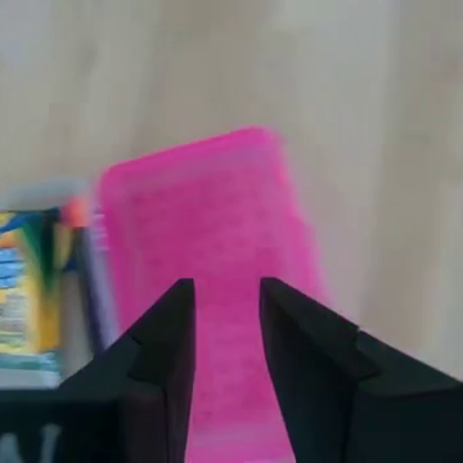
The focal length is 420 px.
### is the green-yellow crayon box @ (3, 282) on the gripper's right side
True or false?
False

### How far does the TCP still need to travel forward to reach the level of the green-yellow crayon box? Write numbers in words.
Fifteen centimetres

